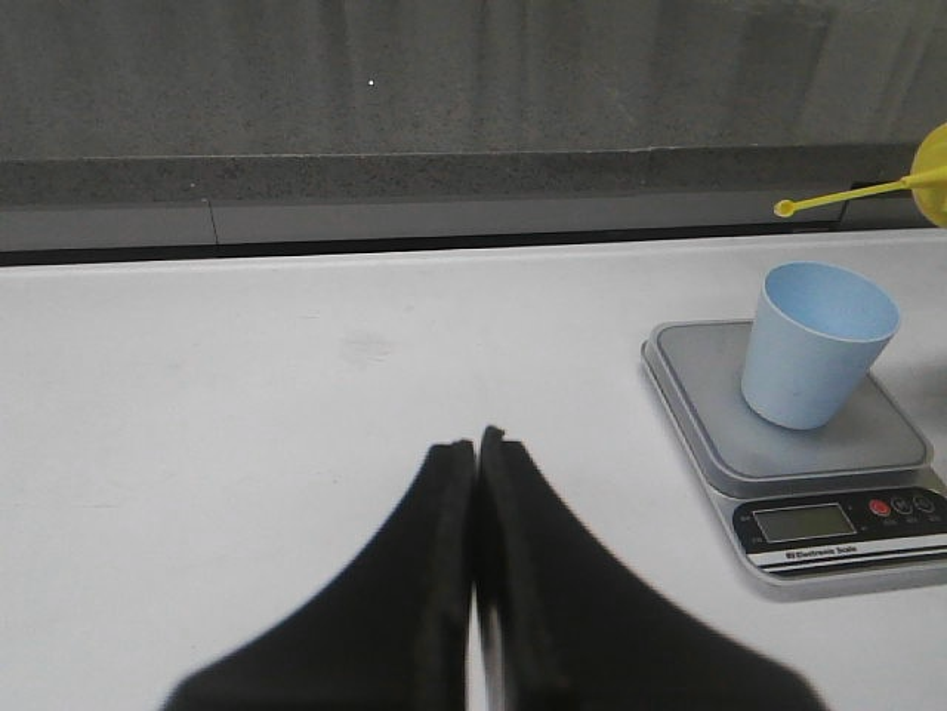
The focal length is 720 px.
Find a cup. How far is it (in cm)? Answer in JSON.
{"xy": [826, 347], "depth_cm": 39.7}
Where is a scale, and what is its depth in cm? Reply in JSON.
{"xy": [839, 502], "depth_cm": 42.8}
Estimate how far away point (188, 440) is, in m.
0.468
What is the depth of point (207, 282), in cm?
60.2
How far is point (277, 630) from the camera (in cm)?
6.7
